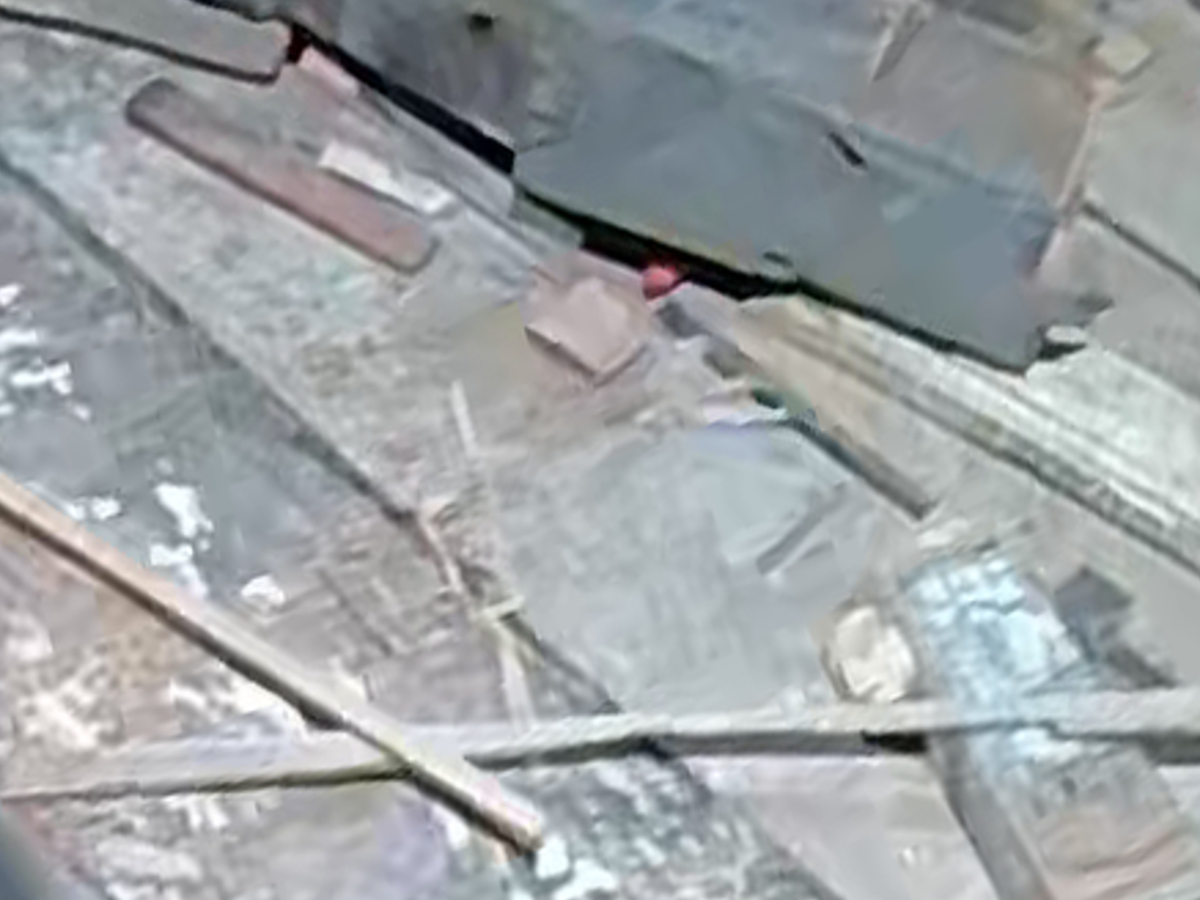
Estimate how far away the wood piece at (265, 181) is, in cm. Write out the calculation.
Edge pixels: (132, 94), (432, 255)
Physical span ~ 15.0 cm
Span in the image = sqrt((432 - 132)**2 + (255 - 94)**2) = 340 px
Focal length ~ 2050 px
Depth = focal length * physical span / span in the image = 2050 * 15.0 / 340 = 90.4 cm
